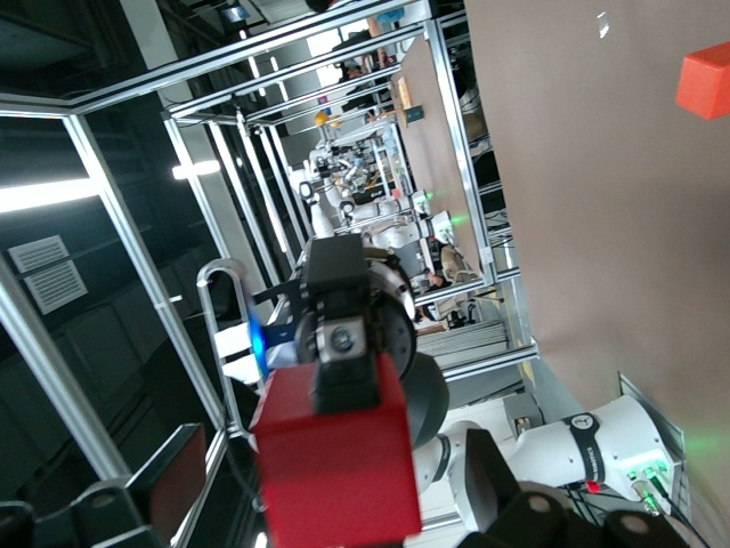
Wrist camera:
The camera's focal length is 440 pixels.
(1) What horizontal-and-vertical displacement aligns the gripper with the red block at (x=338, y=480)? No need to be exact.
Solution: 0 centimeters left, then 3 centimeters down
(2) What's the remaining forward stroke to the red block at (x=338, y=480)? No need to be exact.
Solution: around 2 centimeters
